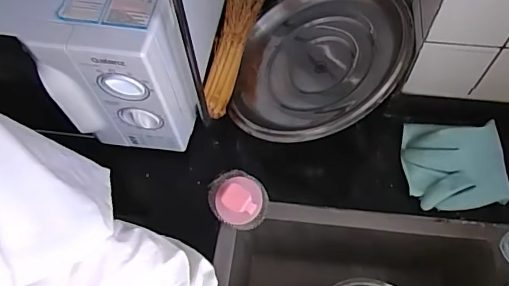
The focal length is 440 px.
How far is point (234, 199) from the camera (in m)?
0.58
